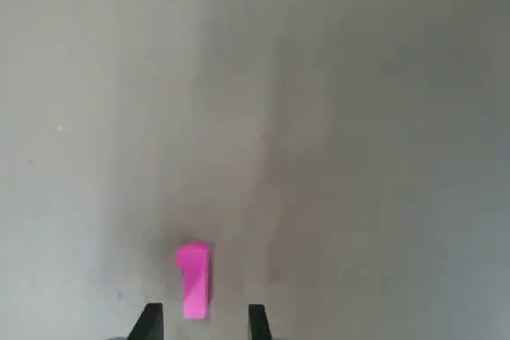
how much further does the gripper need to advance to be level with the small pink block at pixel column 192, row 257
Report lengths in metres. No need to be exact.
~0.02 m

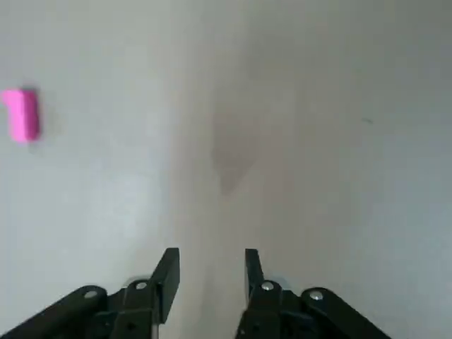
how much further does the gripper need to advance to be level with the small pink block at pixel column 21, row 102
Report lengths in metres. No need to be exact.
~0.05 m

